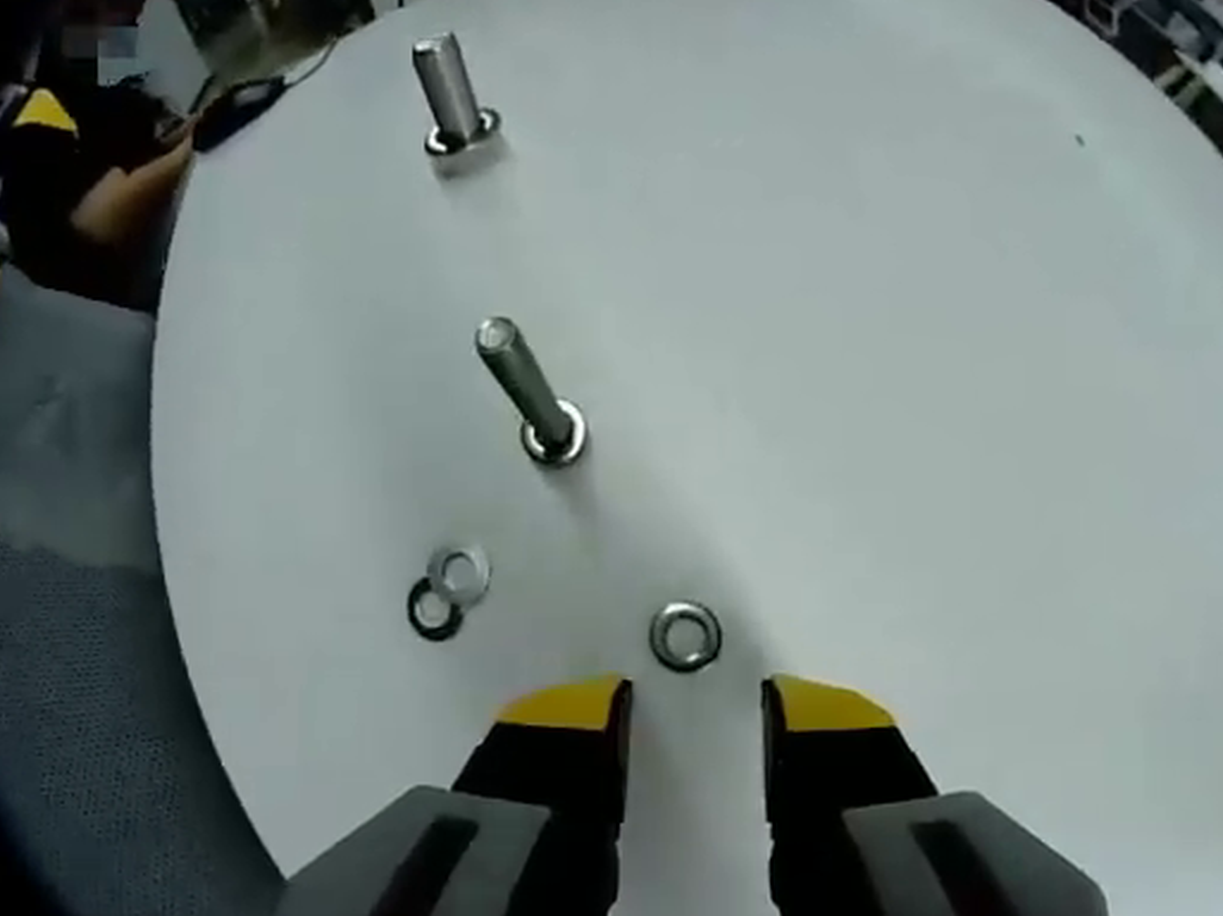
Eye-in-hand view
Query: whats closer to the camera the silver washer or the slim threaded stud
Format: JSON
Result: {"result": "slim threaded stud"}
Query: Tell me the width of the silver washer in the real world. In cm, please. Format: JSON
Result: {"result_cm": 1.9}
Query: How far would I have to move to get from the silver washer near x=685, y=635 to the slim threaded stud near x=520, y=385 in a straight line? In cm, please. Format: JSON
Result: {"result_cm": 7.7}
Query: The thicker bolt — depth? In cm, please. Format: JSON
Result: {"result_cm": 14.9}
